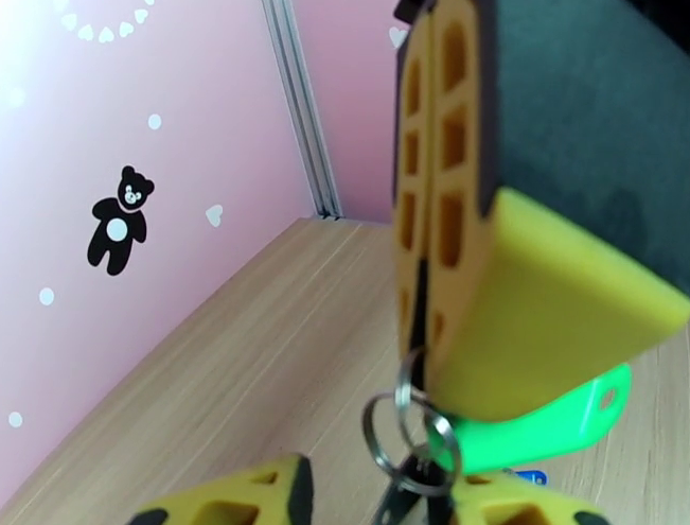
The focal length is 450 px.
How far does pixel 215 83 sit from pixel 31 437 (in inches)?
23.88

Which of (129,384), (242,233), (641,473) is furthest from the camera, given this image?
(242,233)

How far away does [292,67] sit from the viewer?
74.9 centimetres

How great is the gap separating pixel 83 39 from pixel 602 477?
2.517 feet

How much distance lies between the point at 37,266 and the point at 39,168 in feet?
0.406

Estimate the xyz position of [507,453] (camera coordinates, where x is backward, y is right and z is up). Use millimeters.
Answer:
(-68, 28, -33)

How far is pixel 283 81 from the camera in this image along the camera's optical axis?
0.769 metres

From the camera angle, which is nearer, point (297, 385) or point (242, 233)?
point (297, 385)

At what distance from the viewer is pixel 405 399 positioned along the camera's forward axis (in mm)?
67

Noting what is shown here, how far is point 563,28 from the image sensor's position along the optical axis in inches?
1.35

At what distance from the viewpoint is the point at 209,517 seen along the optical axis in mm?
68

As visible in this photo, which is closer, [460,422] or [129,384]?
[460,422]

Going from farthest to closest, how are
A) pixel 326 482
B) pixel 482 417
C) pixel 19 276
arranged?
pixel 19 276
pixel 326 482
pixel 482 417

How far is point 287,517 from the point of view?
0.066 meters

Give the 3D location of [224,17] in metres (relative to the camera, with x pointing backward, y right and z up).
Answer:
(-0.637, -0.208, 0.406)

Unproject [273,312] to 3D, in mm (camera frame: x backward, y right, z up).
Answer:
(-617, -99, -70)

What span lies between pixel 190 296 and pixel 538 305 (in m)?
0.682

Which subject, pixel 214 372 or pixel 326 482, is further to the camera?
pixel 214 372

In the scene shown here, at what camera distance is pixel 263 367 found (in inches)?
20.76

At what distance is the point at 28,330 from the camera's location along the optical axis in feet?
1.471

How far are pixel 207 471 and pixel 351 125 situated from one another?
611mm

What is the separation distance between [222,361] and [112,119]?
14.20 inches

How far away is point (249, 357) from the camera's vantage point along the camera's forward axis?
1.797 ft
